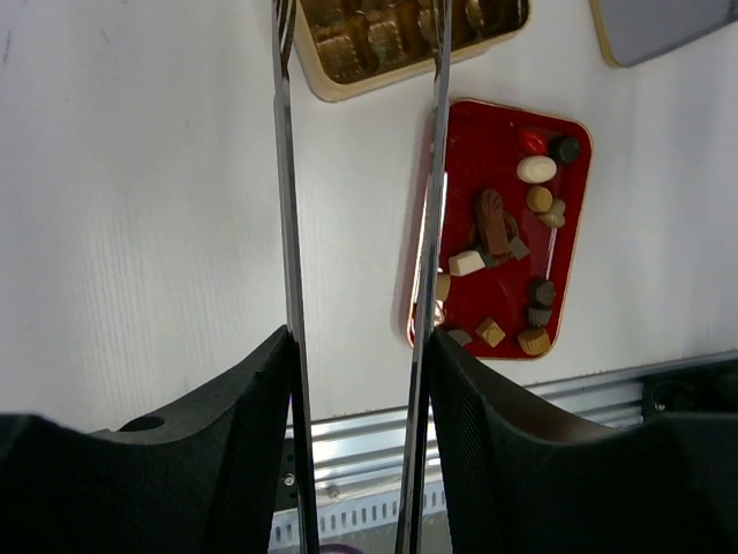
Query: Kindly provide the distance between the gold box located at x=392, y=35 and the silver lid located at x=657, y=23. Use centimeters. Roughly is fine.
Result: The 3D distance between the gold box located at x=392, y=35 and the silver lid located at x=657, y=23 comes to 29 cm.
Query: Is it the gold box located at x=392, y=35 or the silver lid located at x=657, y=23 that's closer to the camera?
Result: Weighing the gold box located at x=392, y=35 against the silver lid located at x=657, y=23 for camera distance, the nearer is the gold box.
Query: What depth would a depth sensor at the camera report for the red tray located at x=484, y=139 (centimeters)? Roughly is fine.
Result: From where the picture was taken, the red tray located at x=484, y=139 is about 42 cm away.
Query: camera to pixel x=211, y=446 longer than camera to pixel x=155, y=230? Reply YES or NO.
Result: NO.
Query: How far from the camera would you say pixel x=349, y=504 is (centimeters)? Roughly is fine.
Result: In this image, the depth of pixel x=349, y=504 is roughly 46 cm.
